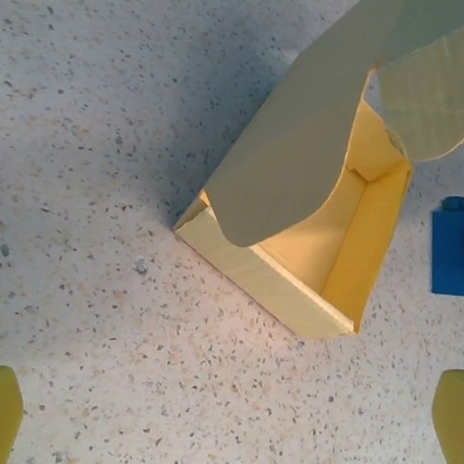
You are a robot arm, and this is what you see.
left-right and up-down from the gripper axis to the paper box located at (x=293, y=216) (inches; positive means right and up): 0.9, 0.1
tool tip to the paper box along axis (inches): 3.0
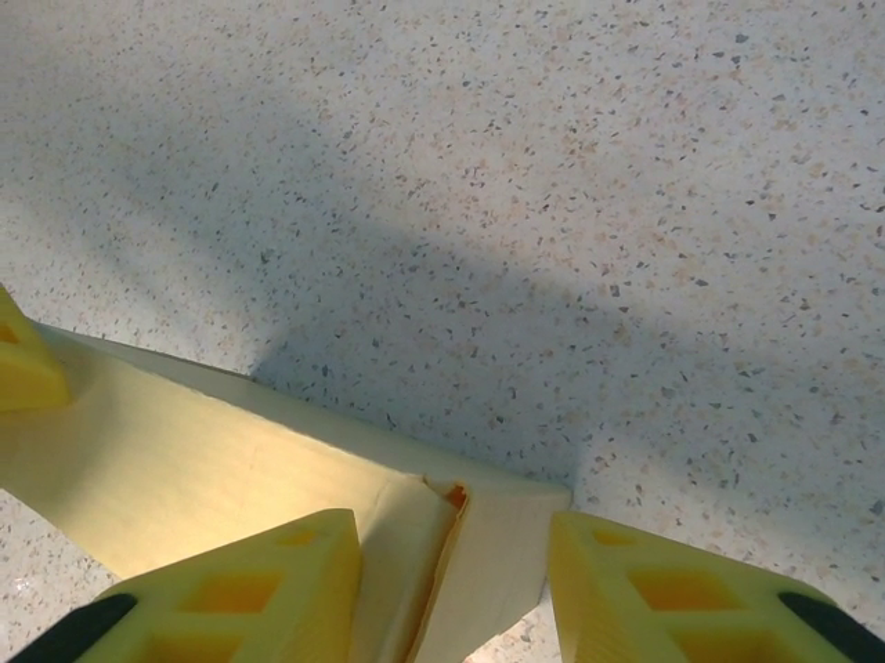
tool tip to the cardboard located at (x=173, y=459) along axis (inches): 1.0
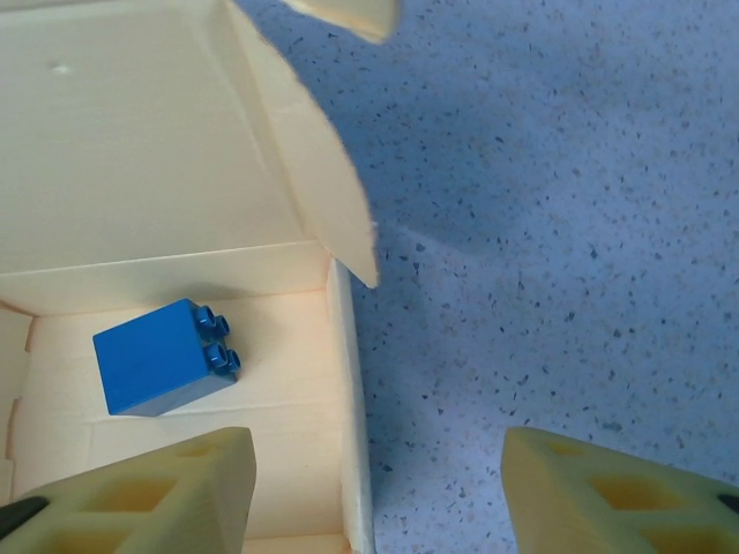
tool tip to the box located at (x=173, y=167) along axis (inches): 2.1
